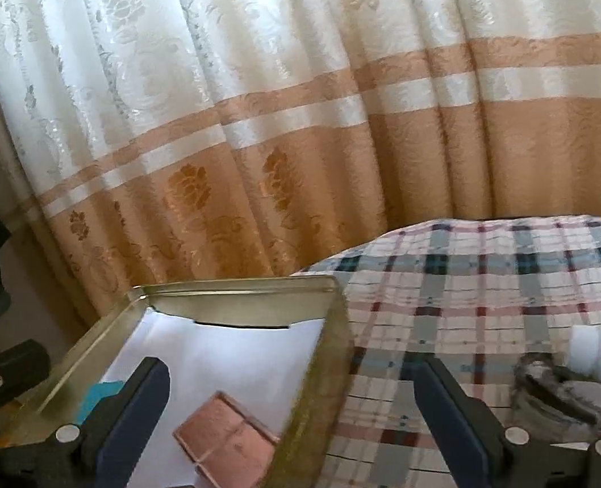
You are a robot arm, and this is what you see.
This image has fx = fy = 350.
Input: What's the distance from my viewpoint to the spot at pixel [130, 417]? [inches]
Output: 3.0 in
Input: What's the distance from my viewpoint to the spot at pixel [375, 427]? [inches]
Output: 6.9 in
Input: What's the distance from my viewpoint to the spot at pixel [3, 328]? [inches]
Output: 32.4 in
Input: What's the distance from my viewpoint to the spot at pixel [255, 47]? [inches]
Output: 16.4 in
Input: What's the distance from my viewpoint to the spot at pixel [195, 377]? [inches]
Output: 9.1 in
